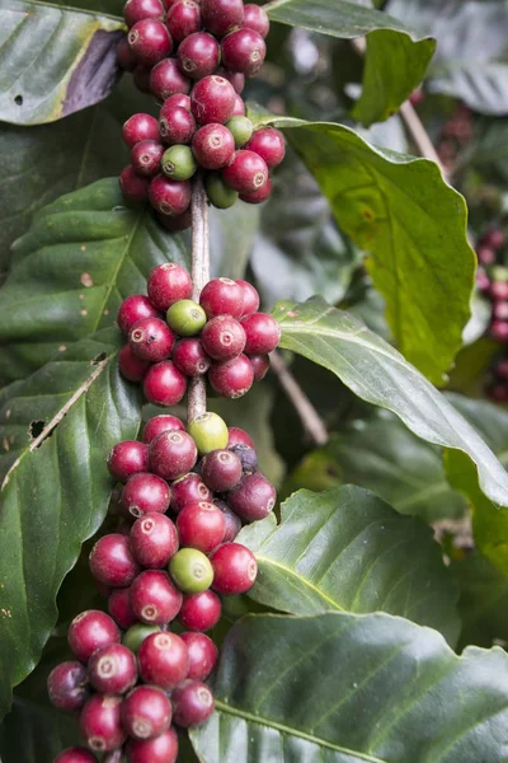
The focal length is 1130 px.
Please check if the cluster of coffee cherries located at (194,336)'s width goes beyond 8.1 centimeters. Yes or no?
=> No.
Give the depth of the ripe red berry located at (154,541) relative to the camera. (Unit: centimeters) Digits only.
=> 28
Pick the farther one: the glossy leaf located at (351,560) or the coffee cherry located at (163,660).
=> glossy leaf
